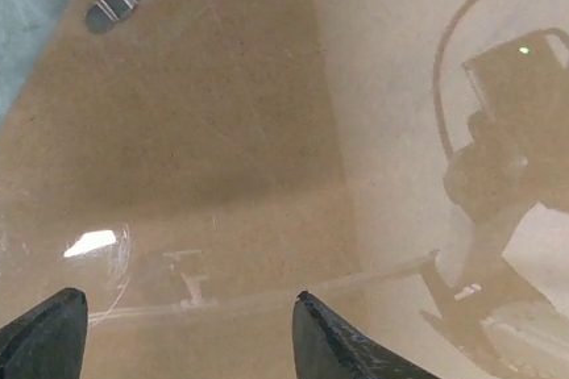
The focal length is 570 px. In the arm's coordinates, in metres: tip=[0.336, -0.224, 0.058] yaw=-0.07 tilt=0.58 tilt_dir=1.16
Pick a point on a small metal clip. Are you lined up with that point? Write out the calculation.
Small metal clip: pixel (116, 3)
Spot straight below the gripper: (165, 242)
Error right in the image ≈ -0.012 m
Error up in the image ≈ 0.073 m
Image right, in the arm's axes = (cos(yaw), sin(yaw)) = (cos(-0.07), sin(-0.07)) = (0.998, -0.070)
Image up, in the arm's axes = (-sin(yaw), cos(yaw)) = (0.070, 0.998)
Move = error right × image right + error up × image up = -0.012 × (0.998, -0.070) + 0.073 × (0.070, 0.998) = (-0.007, 0.074) m
Target = tip + move = (0.336, -0.224) + (-0.007, 0.074) = (0.329, -0.150) m
Length of the move = √((-0.007)² + 0.074²) = 0.074 m
Lined up (within 0.02 m)? 0.074 ≥ 0.02, so no
